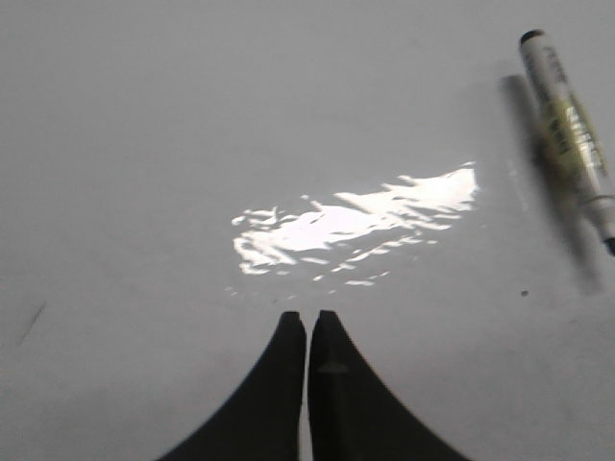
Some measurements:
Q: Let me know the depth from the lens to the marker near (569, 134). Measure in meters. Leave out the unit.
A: 0.218
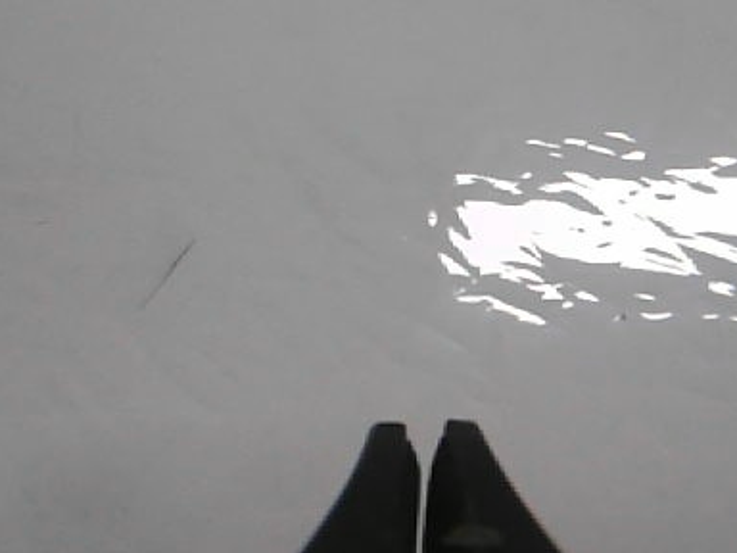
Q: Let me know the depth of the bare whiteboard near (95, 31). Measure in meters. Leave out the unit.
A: 0.219
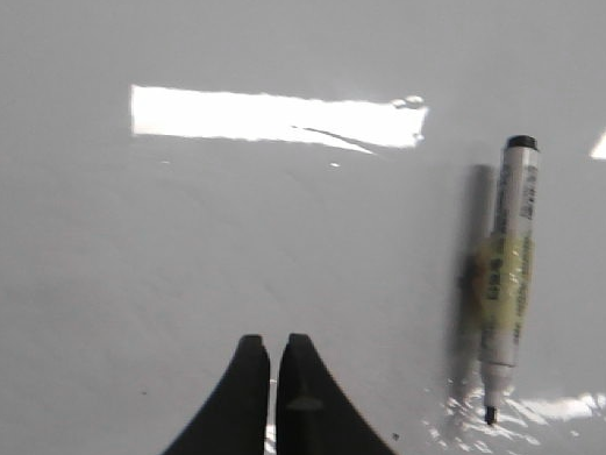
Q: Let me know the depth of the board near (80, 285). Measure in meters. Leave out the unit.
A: 0.209
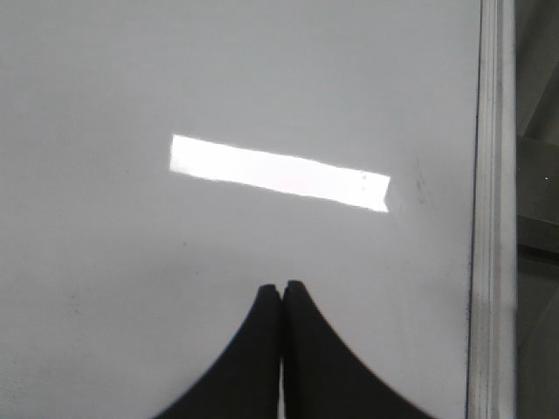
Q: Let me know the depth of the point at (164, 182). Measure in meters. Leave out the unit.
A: 0.196
